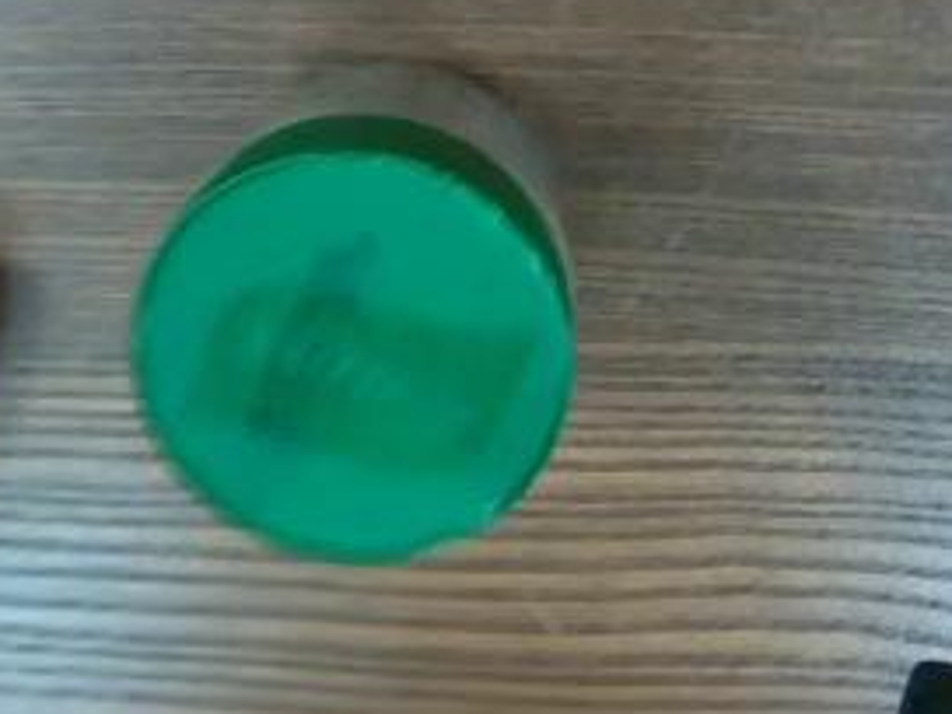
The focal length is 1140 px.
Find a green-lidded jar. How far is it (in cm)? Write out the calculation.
Location: (358, 320)
Edges: (221, 170), (530, 479)
Size in pixels = √((530 − 221)² + (479 − 170)²) = 437 px
Actual size ≈ 6.3 cm
Depth = focal length × actual size ÷ size in pixels = 1140 × 6.3 ÷ 437 = 16.4 cm
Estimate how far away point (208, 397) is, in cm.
17.0
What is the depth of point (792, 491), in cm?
25.1
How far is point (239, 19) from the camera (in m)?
0.23
